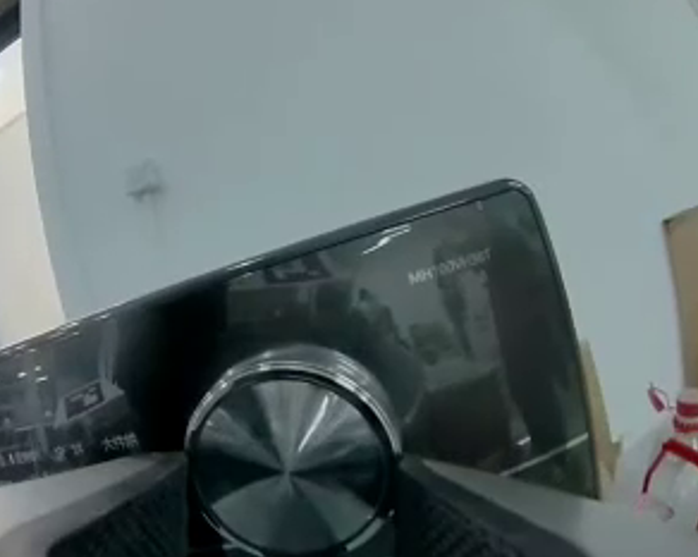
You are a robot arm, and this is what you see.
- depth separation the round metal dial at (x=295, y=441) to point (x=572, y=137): 31.6 inches.
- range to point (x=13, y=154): 47.1 inches.
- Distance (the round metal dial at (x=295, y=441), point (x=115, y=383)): 2.6 inches.
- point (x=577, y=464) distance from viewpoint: 4.5 inches.
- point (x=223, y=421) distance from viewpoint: 3.5 inches.
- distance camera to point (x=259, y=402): 3.6 inches.
